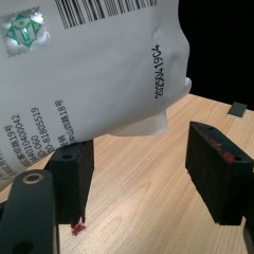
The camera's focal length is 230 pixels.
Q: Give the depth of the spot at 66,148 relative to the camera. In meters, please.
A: around 0.077 meters
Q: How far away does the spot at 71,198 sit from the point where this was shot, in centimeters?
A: around 7.3 centimeters
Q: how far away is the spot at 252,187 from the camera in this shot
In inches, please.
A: around 2.8 inches
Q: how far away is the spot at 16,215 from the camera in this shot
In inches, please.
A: around 2.0 inches
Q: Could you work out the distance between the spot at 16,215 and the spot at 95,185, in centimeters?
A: around 17.3 centimeters
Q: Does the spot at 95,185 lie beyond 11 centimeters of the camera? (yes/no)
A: yes
